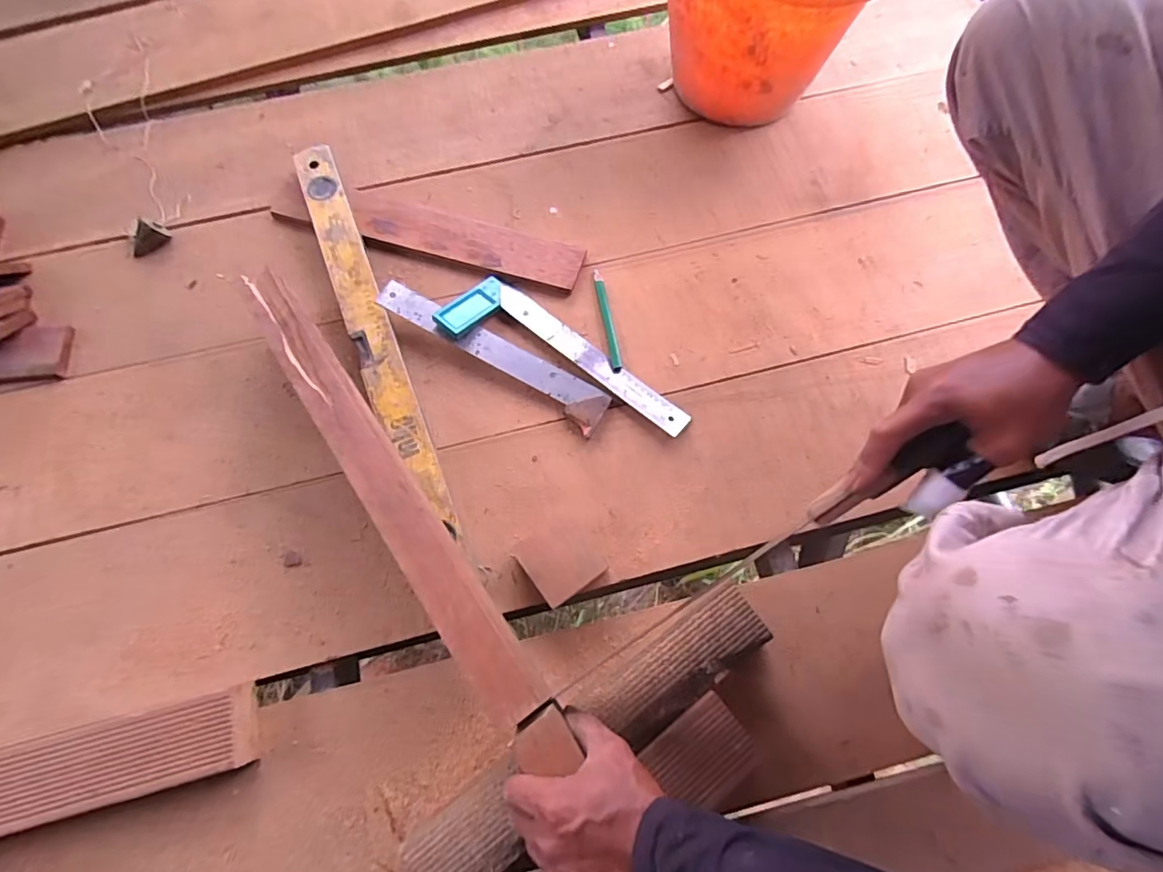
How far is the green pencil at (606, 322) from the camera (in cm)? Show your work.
Edges: (597, 270), (618, 372)
Physical span across the line of sight ≈ 12.8 cm
Span in the image = sqrt((618 - 597)^2 + (372 - 270)^2) = 104 px
Focal length ≈ 530 px
Distance = focal length * physical span / span in the image = 530 * 12.8 / 104 = 65.2 cm
